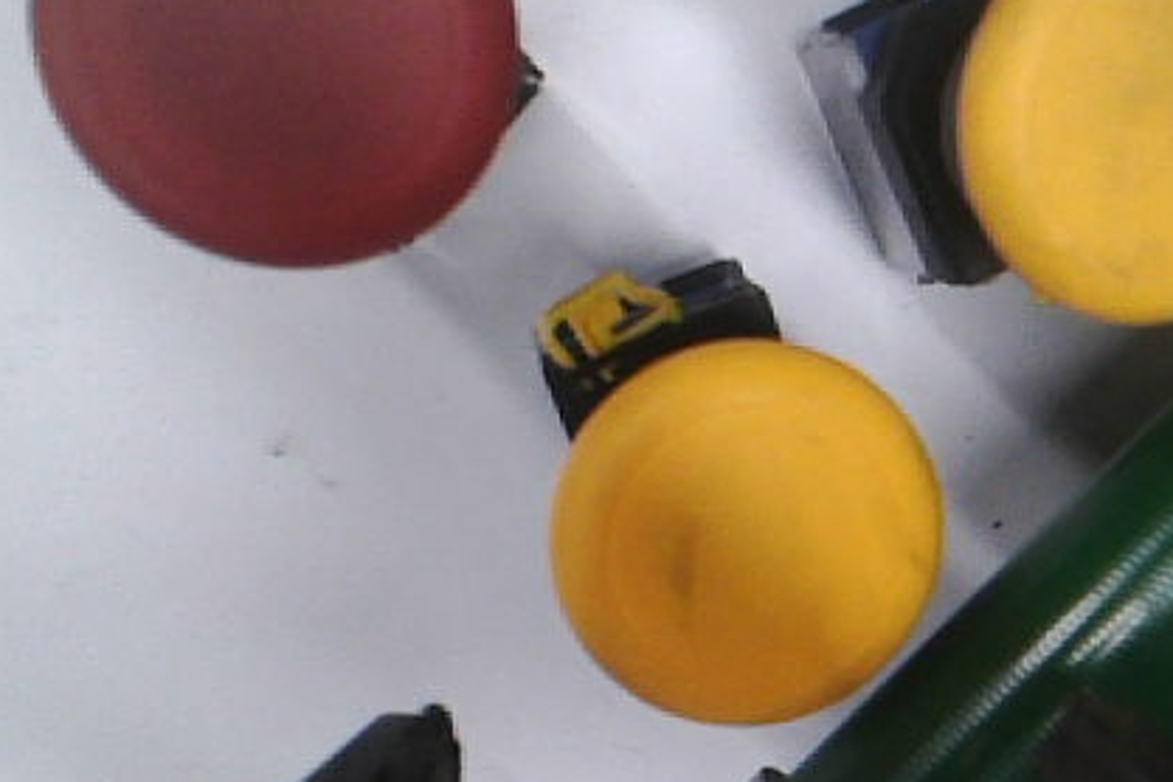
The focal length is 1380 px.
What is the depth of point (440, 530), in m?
0.20
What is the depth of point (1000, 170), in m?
0.13
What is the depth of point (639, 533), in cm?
12.9
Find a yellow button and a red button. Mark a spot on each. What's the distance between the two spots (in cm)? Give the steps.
Yellow button: at (1160, 68), depth ~ 12.6 cm
Red button: at (279, 54), depth ~ 11.4 cm
Offset across the image ~ 7.5 cm
Depth offset = 12.6 - 11.4 = 1.2 cm
Distance = sqrt(offset across the image**2 + depth offset**2) = sqrt(7.5**2 + 1.2**2) = 7.6 cm
